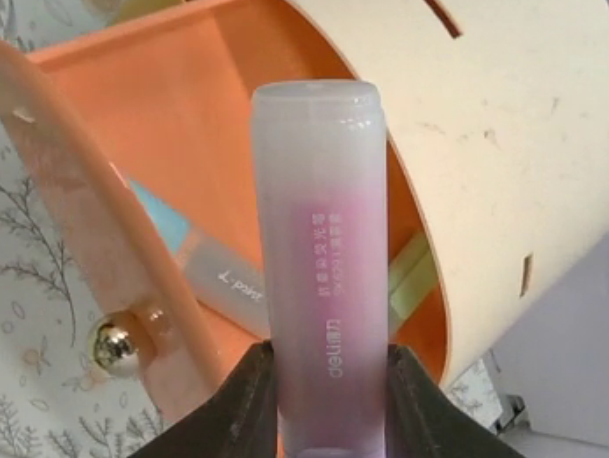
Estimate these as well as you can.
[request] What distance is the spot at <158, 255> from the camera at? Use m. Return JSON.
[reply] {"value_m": 0.195}
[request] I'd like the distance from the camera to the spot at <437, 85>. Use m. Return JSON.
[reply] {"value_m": 0.255}
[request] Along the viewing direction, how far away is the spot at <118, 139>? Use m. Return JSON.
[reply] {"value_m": 0.258}
